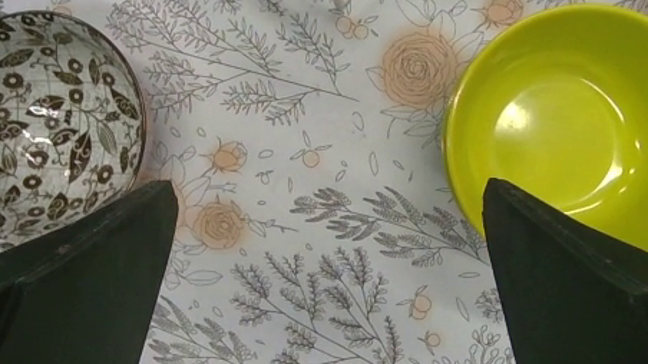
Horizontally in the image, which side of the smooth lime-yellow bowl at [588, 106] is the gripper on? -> Left.
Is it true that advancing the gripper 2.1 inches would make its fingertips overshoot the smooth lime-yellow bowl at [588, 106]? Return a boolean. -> False
